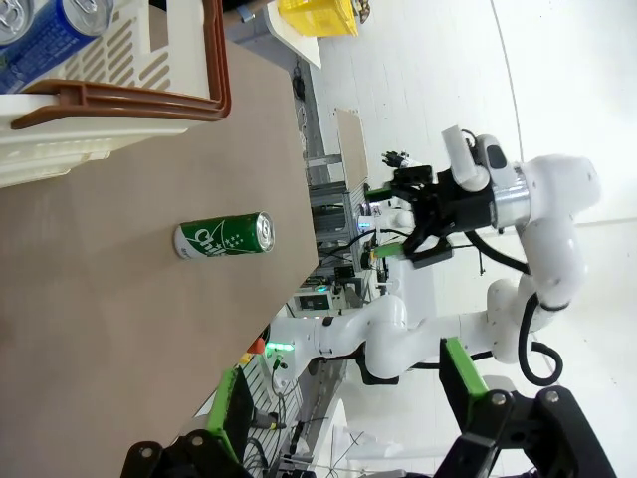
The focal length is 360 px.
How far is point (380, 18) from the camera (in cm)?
401.3
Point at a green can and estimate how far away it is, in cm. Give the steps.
Location: (224, 236)
Opposite edges: (221, 217), (225, 255)
Size in pixels = √((225 - 221)² + (255 - 217)²) = 38 px
True size ≈ 4.9 cm
Distance from the camera = focal length · true size / size in pixels = 360 · 4.9 / 38 = 46.4 cm
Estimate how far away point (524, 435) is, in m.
0.10
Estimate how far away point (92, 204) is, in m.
0.32
